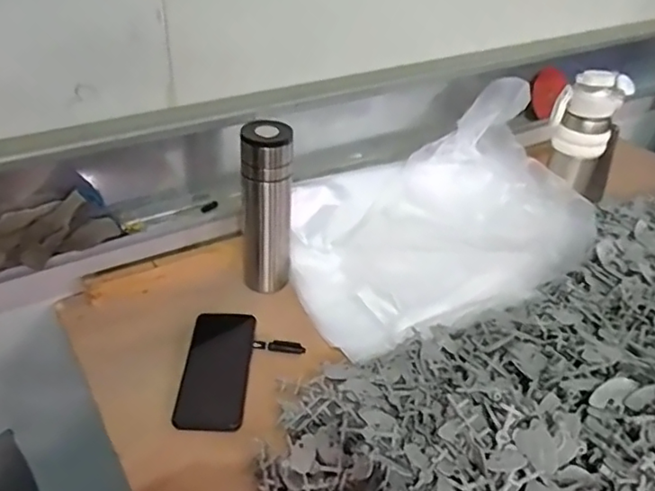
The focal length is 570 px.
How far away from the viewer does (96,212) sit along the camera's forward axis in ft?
2.309

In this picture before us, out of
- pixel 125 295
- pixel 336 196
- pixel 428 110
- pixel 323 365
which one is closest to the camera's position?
pixel 323 365

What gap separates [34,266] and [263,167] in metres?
0.299

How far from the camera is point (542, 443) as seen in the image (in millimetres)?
529

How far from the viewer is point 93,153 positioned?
0.649 m

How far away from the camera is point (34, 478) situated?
0.905 m

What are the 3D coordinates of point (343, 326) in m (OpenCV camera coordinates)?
(0.020, 0.105, 0.733)

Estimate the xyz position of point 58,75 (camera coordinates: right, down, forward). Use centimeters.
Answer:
(-26.1, -16.4, 54.5)

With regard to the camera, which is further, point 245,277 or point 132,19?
point 245,277

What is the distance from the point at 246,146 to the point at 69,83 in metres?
0.205

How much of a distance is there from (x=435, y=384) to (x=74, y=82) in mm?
508

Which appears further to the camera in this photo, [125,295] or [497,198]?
[497,198]

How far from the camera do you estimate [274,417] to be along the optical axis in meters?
0.627

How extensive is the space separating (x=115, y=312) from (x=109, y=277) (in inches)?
2.02

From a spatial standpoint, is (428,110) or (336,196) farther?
(428,110)

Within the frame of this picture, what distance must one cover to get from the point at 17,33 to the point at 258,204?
0.367m

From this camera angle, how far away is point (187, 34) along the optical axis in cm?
73.1

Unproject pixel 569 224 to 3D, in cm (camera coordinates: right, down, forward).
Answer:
(37.3, -3.3, 88.4)

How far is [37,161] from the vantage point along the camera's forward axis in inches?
24.26

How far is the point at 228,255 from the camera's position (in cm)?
82.5

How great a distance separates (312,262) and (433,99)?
1.434ft

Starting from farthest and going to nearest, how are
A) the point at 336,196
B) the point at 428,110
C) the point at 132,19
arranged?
the point at 428,110 > the point at 336,196 > the point at 132,19

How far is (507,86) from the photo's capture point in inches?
35.65
